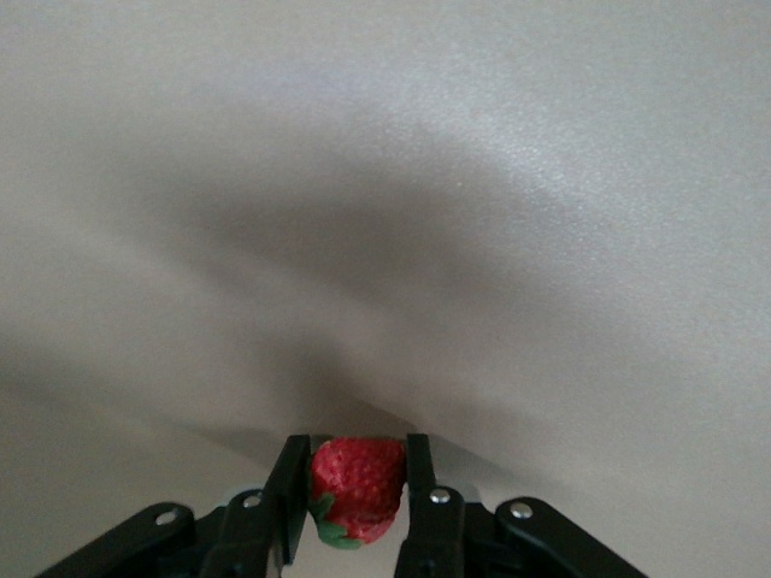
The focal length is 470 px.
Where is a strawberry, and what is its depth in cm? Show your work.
Location: (357, 472)
Endpoints: (355, 547), (358, 439)
Span in pixels = sqrt((358 - 355)^2 + (547 - 439)^2) = 108 px
Real span ≈ 3.0 cm
Distance from the camera = focal length * real span / span in pixels = 470 * 3.0 / 108 = 13.1 cm
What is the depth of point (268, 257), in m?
0.138
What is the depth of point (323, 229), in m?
0.135
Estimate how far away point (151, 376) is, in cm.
15.1
